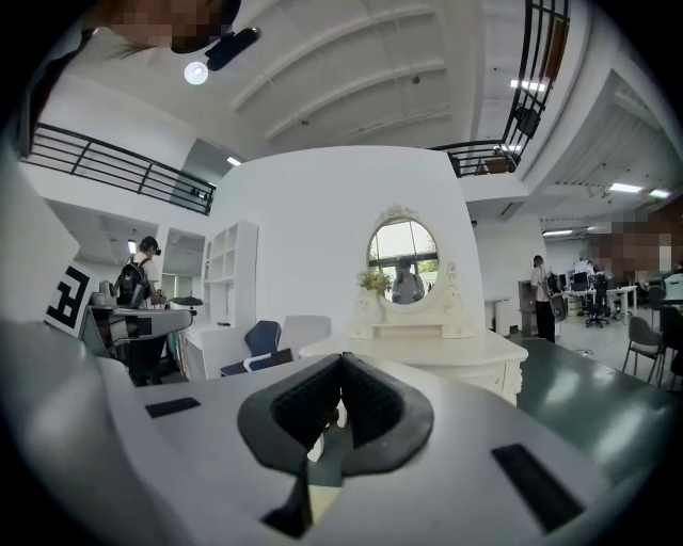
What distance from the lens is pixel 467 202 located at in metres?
2.025

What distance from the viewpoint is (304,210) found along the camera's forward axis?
1.417m

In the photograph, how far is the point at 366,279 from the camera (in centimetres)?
95.0

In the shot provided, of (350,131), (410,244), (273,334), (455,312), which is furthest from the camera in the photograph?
(350,131)

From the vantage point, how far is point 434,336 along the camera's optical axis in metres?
0.784

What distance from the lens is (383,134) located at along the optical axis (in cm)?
406.4

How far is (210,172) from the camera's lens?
3557 mm

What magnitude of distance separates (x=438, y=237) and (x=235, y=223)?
6.373 ft

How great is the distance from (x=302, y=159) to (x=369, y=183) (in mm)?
976

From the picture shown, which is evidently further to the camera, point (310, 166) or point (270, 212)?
point (270, 212)

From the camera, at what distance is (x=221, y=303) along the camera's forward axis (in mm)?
1849

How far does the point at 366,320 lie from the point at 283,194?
5.081ft

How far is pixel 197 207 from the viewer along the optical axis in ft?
9.316

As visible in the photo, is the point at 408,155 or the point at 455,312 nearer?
the point at 455,312

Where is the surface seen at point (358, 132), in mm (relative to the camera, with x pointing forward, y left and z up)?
(4079, -550, 4524)

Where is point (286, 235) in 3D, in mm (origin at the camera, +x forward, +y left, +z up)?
(1497, 523, 402)

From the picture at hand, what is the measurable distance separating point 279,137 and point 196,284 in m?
5.751

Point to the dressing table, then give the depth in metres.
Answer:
[448,357], 0.489 metres
